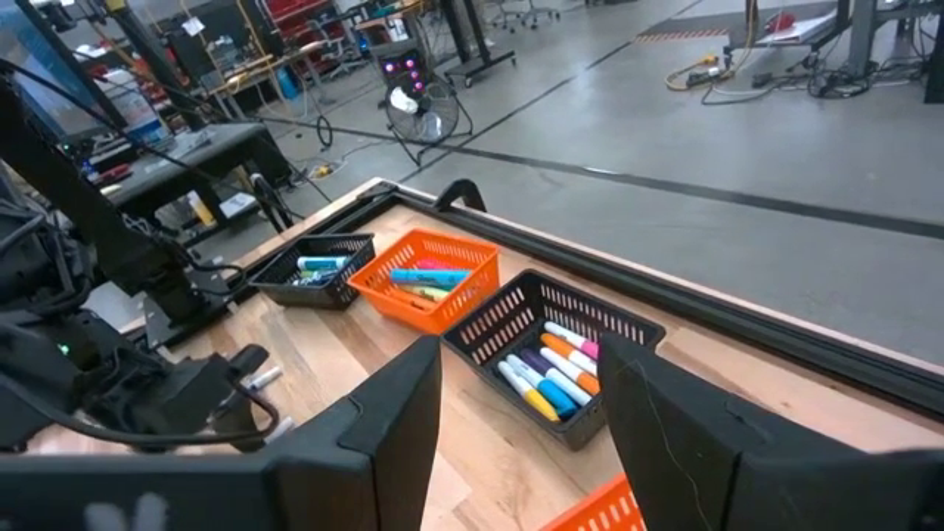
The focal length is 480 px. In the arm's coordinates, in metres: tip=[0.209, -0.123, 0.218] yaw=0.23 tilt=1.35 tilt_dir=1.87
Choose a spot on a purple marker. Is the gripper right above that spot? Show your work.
Purple marker: pixel (533, 359)
Going straight down, the gripper lands: below the picture
Gap right in the picture ≈ -0.023 m
Gap up in the picture ≈ 0.225 m
Picture right, in the arm's axes = (cos(yaw), sin(yaw)) = (cos(0.23), sin(0.23)) = (0.974, 0.228)
Picture up, in the arm's axes = (-sin(yaw), cos(yaw)) = (-0.228, 0.974)
Move = gap right × picture right + gap up × picture up = -0.023 × (0.974, 0.228) + 0.225 × (-0.228, 0.974) = (-0.074, 0.214) m
Target = tip + move = (0.209, -0.123) + (-0.074, 0.214) = (0.135, 0.091) m
Distance to move = √((-0.074)² + 0.214²) = 0.226 m
Lined up (within 0.02 m)? 0.226 ≥ 0.02, so no
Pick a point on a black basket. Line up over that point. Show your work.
Black basket: pixel (499, 331)
Going straight down, the gripper lands: below the picture
Gap right in the picture ≈ -0.049 m
Gap up in the picture ≈ 0.258 m
Picture right, in the arm's axes = (cos(yaw), sin(yaw)) = (cos(0.23), sin(0.23)) = (0.974, 0.228)
Picture up, in the arm's axes = (-sin(yaw), cos(yaw)) = (-0.228, 0.974)
Move = gap right × picture right + gap up × picture up = -0.049 × (0.974, 0.228) + 0.258 × (-0.228, 0.974) = (-0.107, 0.240) m
Target = tip + move = (0.209, -0.123) + (-0.107, 0.240) = (0.102, 0.117) m
Distance to move = √((-0.107)² + 0.240²) = 0.263 m
Lined up to begin with (within 0.02 m)? 0.263 ≥ 0.02, so no
